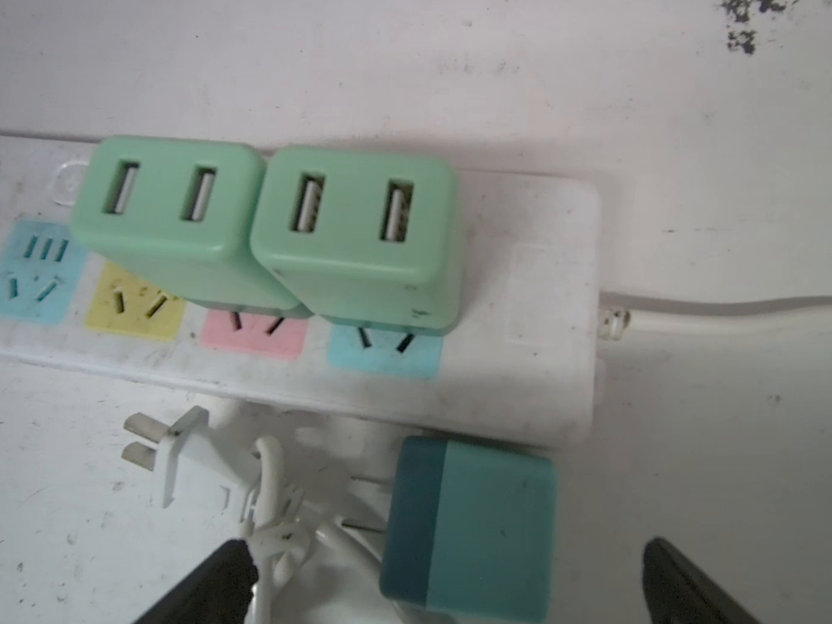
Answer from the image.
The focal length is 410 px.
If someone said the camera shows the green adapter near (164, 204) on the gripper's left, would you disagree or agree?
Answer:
Agree.
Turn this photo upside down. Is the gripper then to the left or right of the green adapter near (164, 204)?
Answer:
Left.
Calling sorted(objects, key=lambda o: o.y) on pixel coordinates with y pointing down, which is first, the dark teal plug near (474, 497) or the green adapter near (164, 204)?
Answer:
The green adapter.
